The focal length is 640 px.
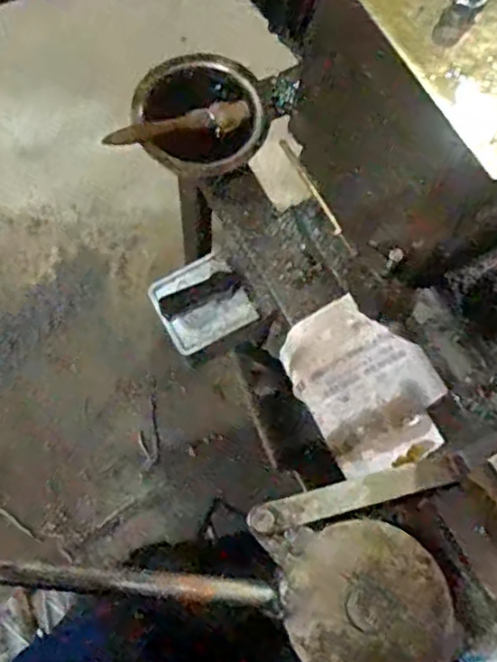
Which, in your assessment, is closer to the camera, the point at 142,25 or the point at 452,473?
the point at 452,473

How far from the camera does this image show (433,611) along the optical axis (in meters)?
0.405

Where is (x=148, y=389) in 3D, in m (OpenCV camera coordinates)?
(-0.211, 0.121, 1.334)

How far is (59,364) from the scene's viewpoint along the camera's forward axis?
1341 millimetres

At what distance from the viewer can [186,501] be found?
128.4 cm

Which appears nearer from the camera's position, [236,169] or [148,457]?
[236,169]

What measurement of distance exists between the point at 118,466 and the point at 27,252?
0.512 meters

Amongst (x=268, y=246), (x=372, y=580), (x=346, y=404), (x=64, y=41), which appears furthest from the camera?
(x=64, y=41)

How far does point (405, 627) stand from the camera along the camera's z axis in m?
0.403

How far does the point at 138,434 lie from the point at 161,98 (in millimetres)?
815

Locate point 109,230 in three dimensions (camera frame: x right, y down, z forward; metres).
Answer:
(-0.318, -0.230, 1.433)

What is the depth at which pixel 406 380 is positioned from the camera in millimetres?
588

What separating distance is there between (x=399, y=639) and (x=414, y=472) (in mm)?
99

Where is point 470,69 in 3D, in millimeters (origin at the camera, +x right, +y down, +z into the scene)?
(125, -148, 366)

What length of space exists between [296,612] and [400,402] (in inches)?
9.46

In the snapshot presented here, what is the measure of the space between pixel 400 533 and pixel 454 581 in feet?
0.167

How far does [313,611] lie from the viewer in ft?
1.324

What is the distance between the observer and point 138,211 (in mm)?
1434

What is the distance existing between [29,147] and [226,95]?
821 millimetres

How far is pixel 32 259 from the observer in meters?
1.392

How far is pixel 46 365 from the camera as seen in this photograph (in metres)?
1.339

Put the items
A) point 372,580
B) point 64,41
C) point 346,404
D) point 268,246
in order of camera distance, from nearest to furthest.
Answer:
point 372,580, point 346,404, point 268,246, point 64,41

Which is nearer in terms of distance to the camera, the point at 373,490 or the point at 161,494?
the point at 373,490
